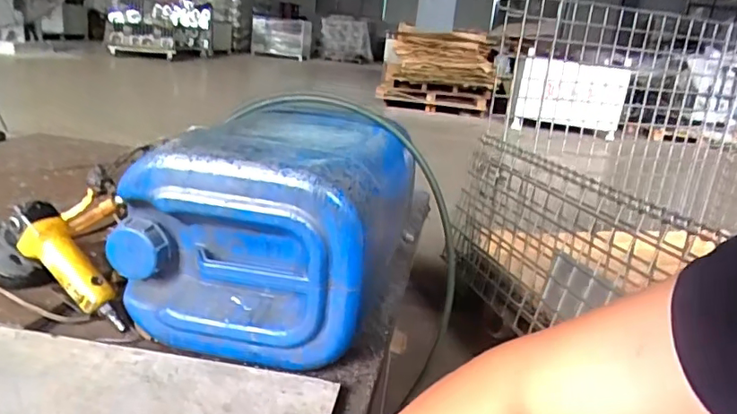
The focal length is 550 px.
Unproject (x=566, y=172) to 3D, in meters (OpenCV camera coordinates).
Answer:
(0.426, -0.074, 1.186)

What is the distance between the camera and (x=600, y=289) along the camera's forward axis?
1.07 meters

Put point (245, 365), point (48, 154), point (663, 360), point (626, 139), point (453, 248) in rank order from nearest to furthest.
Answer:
point (663, 360) < point (245, 365) < point (48, 154) < point (453, 248) < point (626, 139)

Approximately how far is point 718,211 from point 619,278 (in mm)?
1103

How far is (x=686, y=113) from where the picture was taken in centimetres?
183.2

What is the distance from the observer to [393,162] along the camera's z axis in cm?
71.8

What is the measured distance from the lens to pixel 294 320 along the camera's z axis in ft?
1.94

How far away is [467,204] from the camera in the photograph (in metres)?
1.60

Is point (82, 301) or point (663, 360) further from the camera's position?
point (82, 301)

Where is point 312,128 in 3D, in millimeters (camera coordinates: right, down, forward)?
(-80, -112, 784)

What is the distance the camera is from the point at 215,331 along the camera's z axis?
1.988 ft

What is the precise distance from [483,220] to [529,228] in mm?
206

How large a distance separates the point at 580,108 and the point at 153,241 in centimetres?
140.7

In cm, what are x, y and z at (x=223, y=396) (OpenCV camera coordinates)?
(-14.3, 18.7, 54.2)

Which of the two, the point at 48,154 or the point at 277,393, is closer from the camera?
the point at 277,393

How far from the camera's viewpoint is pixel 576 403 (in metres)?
0.29

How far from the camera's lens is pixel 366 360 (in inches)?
26.08

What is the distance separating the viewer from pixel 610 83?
165.4cm

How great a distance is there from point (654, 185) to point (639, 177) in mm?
69

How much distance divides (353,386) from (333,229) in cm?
18.9

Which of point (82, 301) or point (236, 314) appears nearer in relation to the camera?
point (236, 314)

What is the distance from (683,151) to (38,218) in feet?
6.29

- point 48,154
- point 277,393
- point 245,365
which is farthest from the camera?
point 48,154
